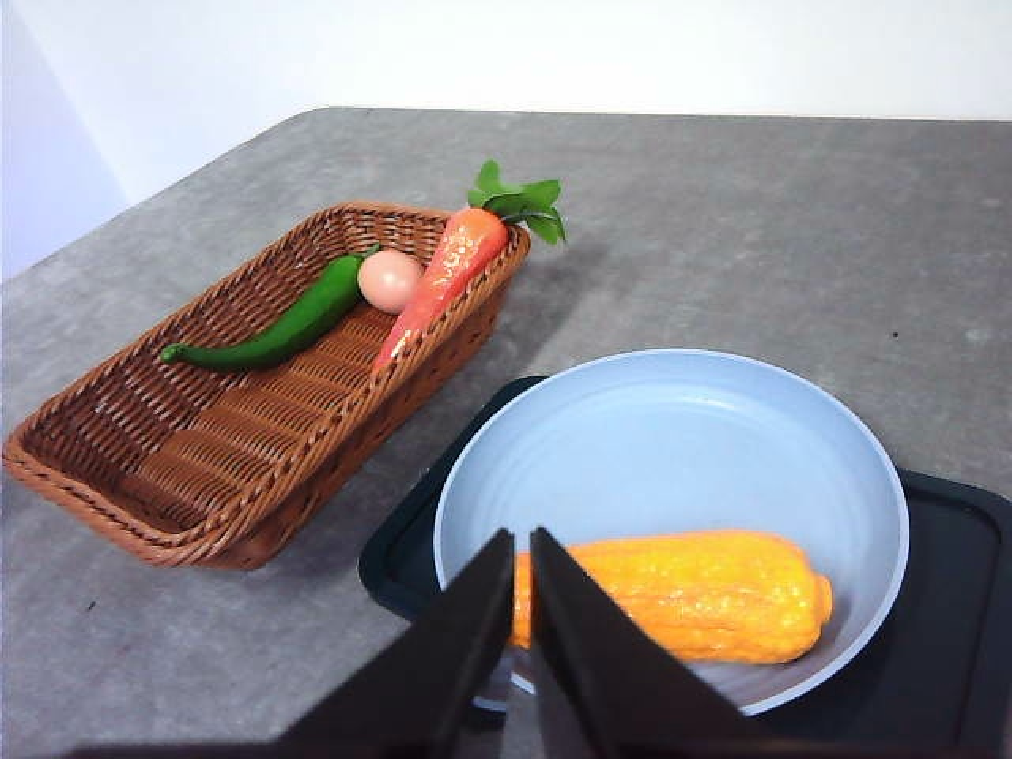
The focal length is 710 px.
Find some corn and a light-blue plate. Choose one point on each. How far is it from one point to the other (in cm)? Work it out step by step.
Corn: at (691, 595), depth ≈ 25.4 cm
Light-blue plate: at (664, 429), depth ≈ 36.8 cm
Difference in the image plane ≈ 5.2 cm
Depth difference = 36.8 − 25.4 = 11.4 cm
Straight-line distance = √(difference in the image plane² + depth difference²) = √(5.2² + 11.4²) = 12.5 cm
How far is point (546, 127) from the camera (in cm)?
75.8
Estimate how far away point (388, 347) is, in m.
0.429
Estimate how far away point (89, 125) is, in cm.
112.5
